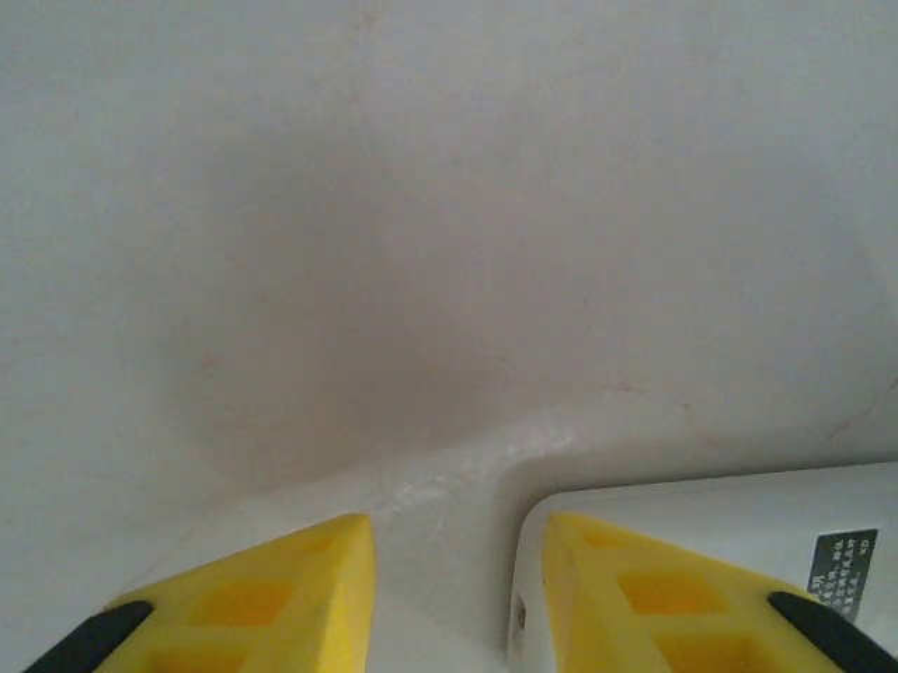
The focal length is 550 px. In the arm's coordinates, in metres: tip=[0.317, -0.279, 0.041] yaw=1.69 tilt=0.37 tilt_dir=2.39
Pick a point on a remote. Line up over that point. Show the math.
Remote: at (730, 519)
Where the gripper would land: (429, 484)
Gap right in the image ≈ 0.064 m
Gap up in the image ≈ -0.013 m
Image right, in the arm's axes = (cos(yaw), sin(yaw)) = (cos(1.69), sin(1.69)) = (-0.119, 0.993)
Image up, in the arm's axes = (-sin(yaw), cos(yaw)) = (-0.993, -0.119)
Move = gap right · image right + gap up · image up = 0.064 · (-0.119, 0.993) + (-0.013) · (-0.993, -0.119) = (0.005, 0.065) m
Goal = tip + move = (0.317, -0.279) + (0.005, 0.065) = (0.322, -0.214) m
Distance to move = √(0.005² + 0.065²) = 0.065 m
Lined up before the move (within 0.02 m)? 0.065 ≥ 0.02, so no
